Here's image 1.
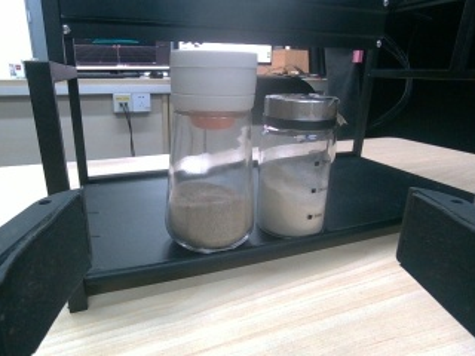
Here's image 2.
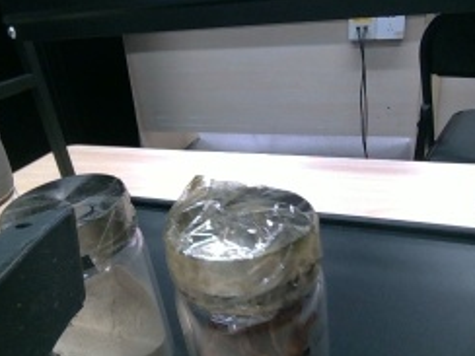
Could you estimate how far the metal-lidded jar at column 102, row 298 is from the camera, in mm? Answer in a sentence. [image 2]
From the lens, the metal-lidded jar at column 102, row 298 is about 218mm away.

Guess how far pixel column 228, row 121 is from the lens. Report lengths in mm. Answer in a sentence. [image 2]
The estimated depth of pixel column 228, row 121 from the camera is 1876mm.

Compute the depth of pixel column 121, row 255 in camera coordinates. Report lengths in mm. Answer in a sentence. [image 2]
Pixel column 121, row 255 has a depth from the camera of 220mm.

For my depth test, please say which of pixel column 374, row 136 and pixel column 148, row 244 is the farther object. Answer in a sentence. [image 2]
Of pixel column 374, row 136 and pixel column 148, row 244, the more remote from the camera is pixel column 374, row 136.

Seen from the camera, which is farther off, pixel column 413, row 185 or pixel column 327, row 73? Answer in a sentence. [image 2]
As for pixel column 413, row 185 and pixel column 327, row 73, the farther away is pixel column 327, row 73.

